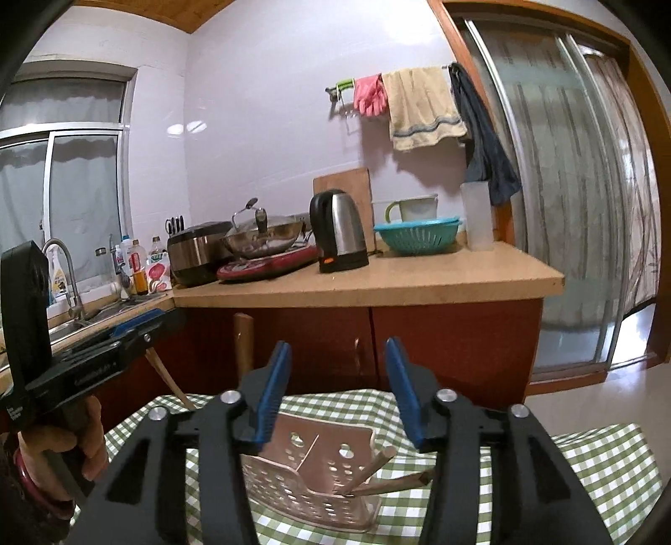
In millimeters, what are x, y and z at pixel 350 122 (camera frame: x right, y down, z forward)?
(57, -696, 965)

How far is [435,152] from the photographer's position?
2.872ft

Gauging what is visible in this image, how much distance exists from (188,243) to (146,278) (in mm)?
350

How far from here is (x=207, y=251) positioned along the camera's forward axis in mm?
922

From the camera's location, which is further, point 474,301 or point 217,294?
point 217,294

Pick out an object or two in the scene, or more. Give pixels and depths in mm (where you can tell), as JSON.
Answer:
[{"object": "caddy", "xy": [319, 474]}, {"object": "wooden stick", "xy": [168, 377], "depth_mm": 201}]

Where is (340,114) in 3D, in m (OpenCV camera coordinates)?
(0.014, -0.747, 0.967)

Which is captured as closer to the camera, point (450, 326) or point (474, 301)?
point (474, 301)

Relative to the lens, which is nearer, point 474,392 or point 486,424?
point 486,424

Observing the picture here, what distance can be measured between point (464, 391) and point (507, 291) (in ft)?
0.833

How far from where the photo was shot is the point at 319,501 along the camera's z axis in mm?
176

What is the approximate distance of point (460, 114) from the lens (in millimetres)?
722

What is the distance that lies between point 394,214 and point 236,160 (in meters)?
0.958

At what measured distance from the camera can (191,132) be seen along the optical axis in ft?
4.295

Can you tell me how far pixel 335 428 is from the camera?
216 mm

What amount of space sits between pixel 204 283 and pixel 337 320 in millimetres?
639

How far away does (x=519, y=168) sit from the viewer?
823 mm

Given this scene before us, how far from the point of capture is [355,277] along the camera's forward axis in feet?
2.032
